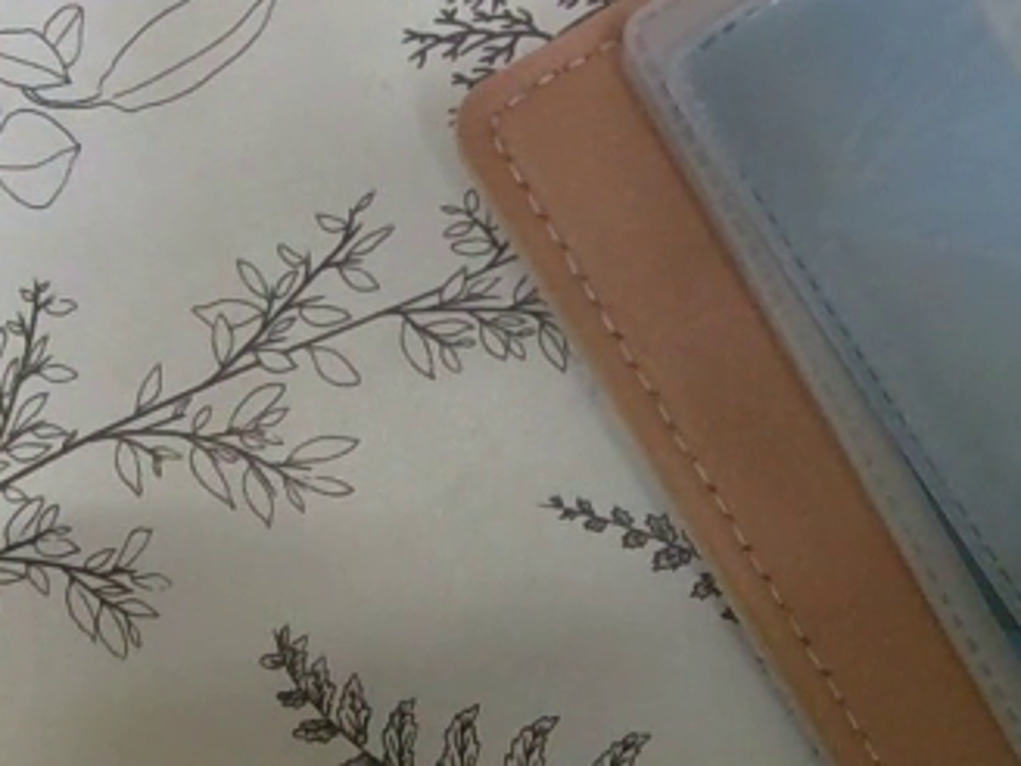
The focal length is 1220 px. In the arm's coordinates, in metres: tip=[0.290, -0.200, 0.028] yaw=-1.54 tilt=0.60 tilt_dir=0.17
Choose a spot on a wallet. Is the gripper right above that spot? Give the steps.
Wallet: at (1013, 235)
Going straight down, the gripper lands at: (558, 616)
Gap right in the image ≈ 0.038 m
Gap up in the image ≈ 0.032 m
Image right, in the arm's axes = (cos(yaw), sin(yaw)) = (cos(-1.54), sin(-1.54)) = (0.031, -1.000)
Image up, in the arm's axes = (-sin(yaw), cos(yaw)) = (1.000, 0.031)
Move = gap right · image right + gap up · image up = 0.038 · (0.031, -1.000) + 0.032 · (1.000, 0.031) = (0.033, -0.037) m
New position = tip + move = (0.290, -0.200) + (0.033, -0.037) = (0.323, -0.237) m
Distance to move = √(0.033² + (-0.037)²) = 0.050 m
Lined up (within 0.02 m)? 0.050 ≥ 0.02, so no
